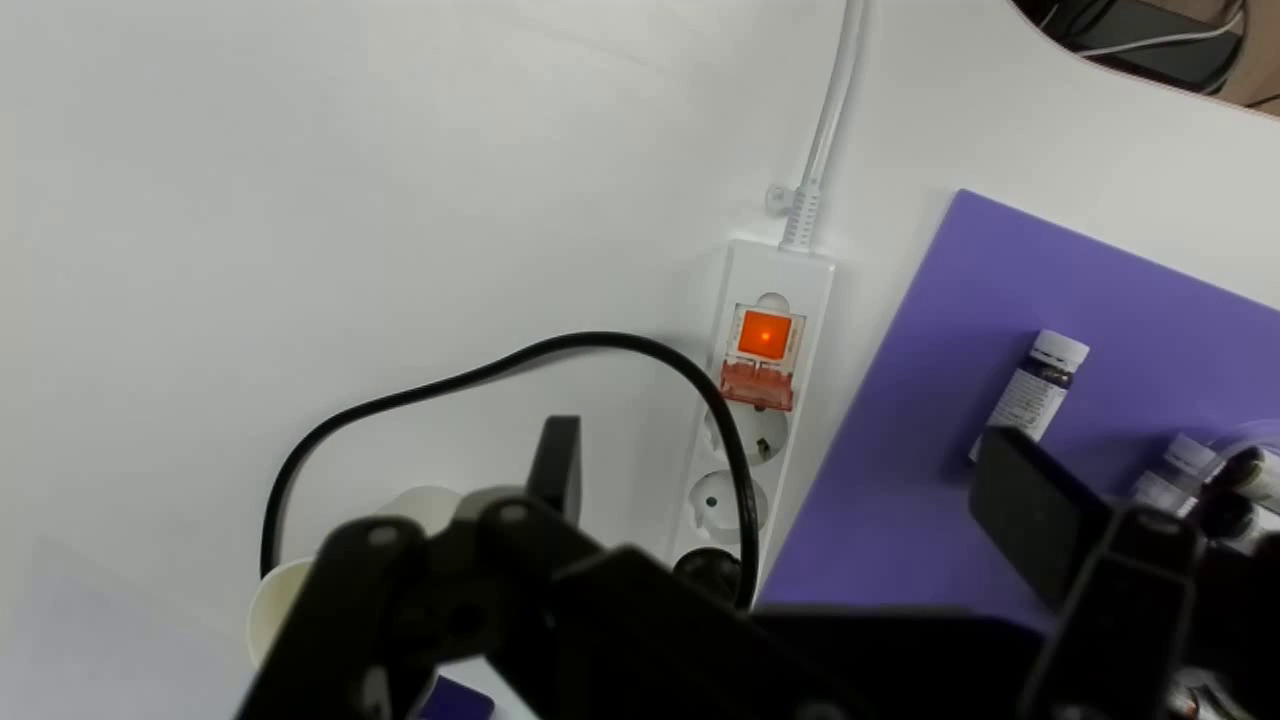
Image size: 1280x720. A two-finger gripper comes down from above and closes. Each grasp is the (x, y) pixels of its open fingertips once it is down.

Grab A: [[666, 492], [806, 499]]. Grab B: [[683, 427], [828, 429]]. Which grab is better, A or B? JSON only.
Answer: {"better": "B", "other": "slips"}

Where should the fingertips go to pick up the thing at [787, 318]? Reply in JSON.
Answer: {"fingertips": [[665, 408], [827, 434]]}

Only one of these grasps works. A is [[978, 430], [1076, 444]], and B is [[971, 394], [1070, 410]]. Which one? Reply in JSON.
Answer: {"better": "B", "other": "misses"}

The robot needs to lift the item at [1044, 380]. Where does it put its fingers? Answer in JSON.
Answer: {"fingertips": [[994, 355], [1077, 387]]}

